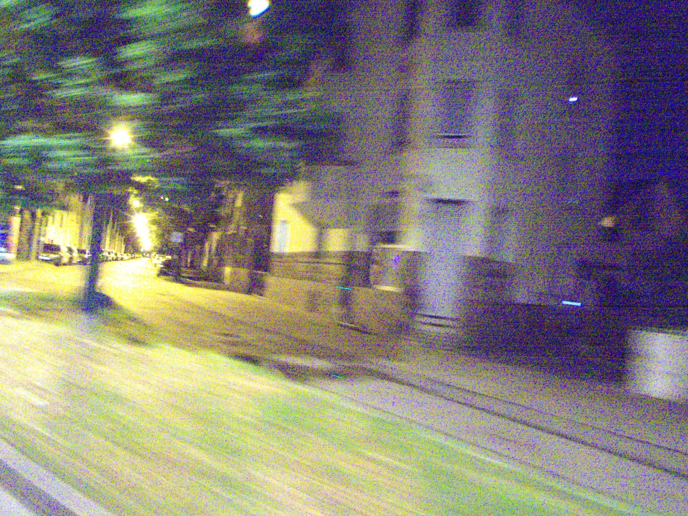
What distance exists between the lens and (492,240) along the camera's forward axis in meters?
11.7

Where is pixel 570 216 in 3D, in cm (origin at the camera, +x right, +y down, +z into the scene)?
(725, -129, 1408)

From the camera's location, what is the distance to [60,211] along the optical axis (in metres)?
6.06

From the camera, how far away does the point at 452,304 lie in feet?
37.0

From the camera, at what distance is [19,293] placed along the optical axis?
10677 millimetres

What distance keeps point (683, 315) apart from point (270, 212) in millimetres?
18511

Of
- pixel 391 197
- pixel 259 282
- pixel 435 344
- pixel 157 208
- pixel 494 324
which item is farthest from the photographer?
pixel 259 282

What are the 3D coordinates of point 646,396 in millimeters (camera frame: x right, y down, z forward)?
(5396, 2380, 7821)

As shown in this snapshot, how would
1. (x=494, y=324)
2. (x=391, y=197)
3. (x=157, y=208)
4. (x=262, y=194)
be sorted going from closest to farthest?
(x=157, y=208) < (x=262, y=194) < (x=494, y=324) < (x=391, y=197)

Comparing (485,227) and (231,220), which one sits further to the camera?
(231,220)

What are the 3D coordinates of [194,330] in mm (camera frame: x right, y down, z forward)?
(-3450, 1604, 9578)

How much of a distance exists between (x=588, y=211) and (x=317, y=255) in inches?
369

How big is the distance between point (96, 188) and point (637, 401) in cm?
882

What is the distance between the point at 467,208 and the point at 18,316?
10.2 m

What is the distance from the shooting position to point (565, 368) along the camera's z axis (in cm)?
1010

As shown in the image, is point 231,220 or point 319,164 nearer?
point 319,164

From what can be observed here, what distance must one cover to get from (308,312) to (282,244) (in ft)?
15.7

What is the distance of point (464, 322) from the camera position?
1093 cm

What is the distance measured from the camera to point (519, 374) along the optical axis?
8.58 metres

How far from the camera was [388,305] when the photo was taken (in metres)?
11.7

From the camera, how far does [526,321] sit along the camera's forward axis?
1239cm

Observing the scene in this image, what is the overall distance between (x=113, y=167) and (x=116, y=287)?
47.6 feet

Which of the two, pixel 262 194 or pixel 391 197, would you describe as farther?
pixel 391 197
